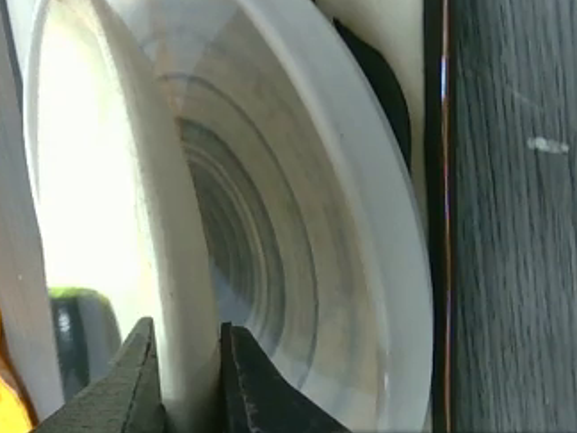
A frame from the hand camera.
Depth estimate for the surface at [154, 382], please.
It's 105 millimeters away.
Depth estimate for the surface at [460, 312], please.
It's 182 millimeters away.
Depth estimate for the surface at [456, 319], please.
It's 181 millimeters away.
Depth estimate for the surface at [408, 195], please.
It's 142 millimeters away.
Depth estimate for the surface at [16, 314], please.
It's 440 millimeters away.
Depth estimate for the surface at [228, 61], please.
It's 181 millimeters away.
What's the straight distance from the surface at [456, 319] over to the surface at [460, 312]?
Estimated: 3 millimeters.
